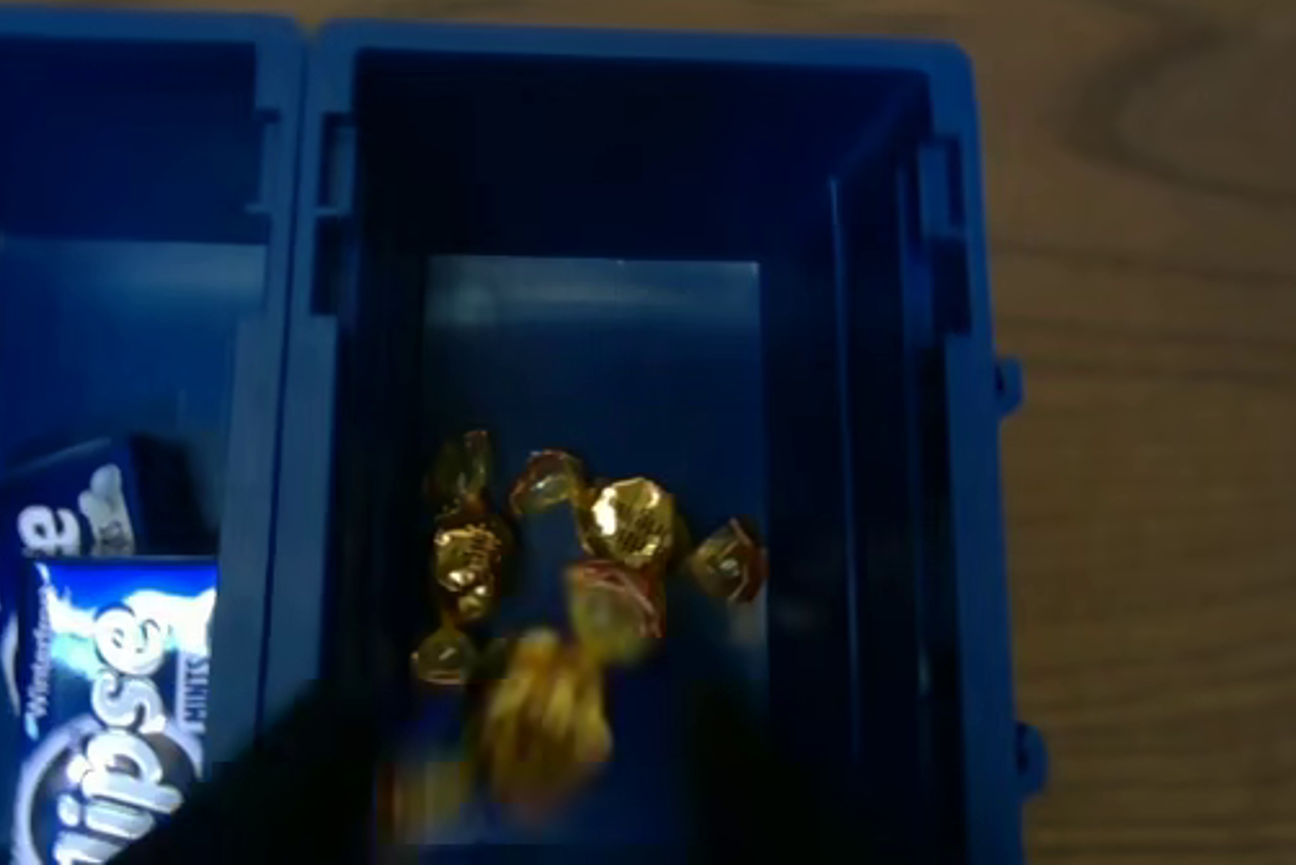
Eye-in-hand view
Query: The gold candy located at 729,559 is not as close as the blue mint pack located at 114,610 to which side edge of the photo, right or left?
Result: left
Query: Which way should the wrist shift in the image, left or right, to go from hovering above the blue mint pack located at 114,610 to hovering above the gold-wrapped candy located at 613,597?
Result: right
